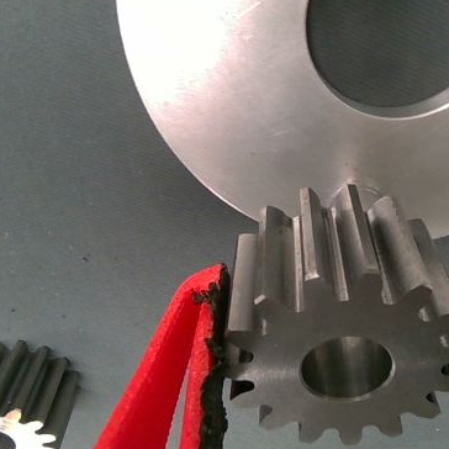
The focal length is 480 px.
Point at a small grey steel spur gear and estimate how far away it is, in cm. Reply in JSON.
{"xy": [347, 317], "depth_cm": 7.4}
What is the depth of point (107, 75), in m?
0.12
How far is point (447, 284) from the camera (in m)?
0.08
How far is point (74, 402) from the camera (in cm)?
17.3
